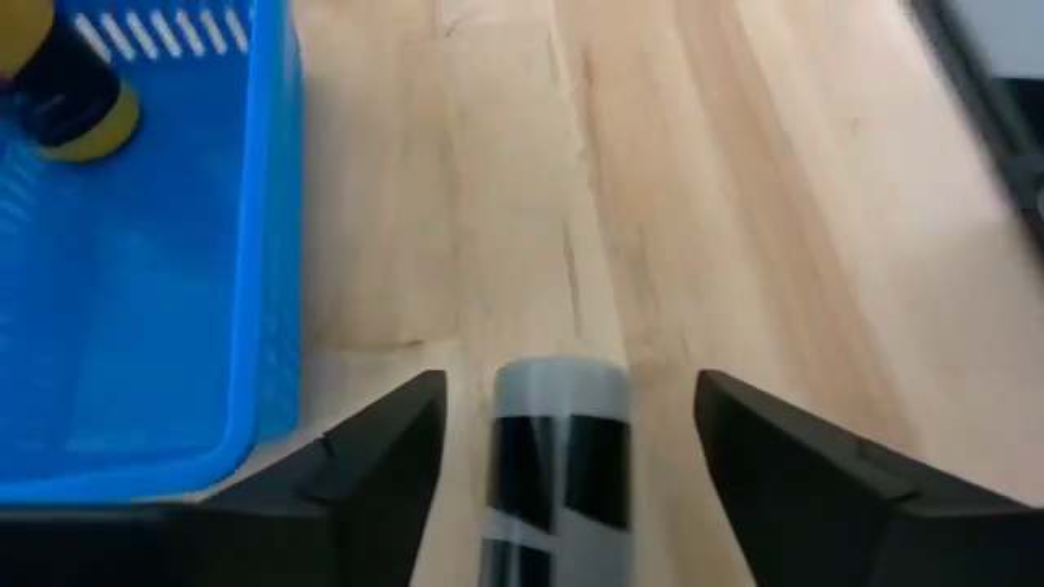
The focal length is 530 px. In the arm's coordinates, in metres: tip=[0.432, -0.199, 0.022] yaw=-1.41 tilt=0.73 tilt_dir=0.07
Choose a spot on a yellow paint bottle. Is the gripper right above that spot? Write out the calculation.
Yellow paint bottle: pixel (77, 108)
Where the gripper would land: (574, 392)
Error right in the image ≈ -0.131 m
Error up in the image ≈ 0.078 m
Image right, in the arm's axes = (cos(yaw), sin(yaw)) = (cos(-1.41), sin(-1.41)) = (0.160, -0.987)
Image up, in the arm's axes = (-sin(yaw), cos(yaw)) = (0.987, 0.160)
Move = error right × image right + error up × image up = -0.131 × (0.160, -0.987) + 0.078 × (0.987, 0.160) = (0.056, 0.142) m
New position = tip + move = (0.432, -0.199) + (0.056, 0.142) = (0.488, -0.057) m
Length of the move = √(0.056² + 0.142²) = 0.153 m
Lined up (within 0.02 m)? 0.153 ≥ 0.02, so no
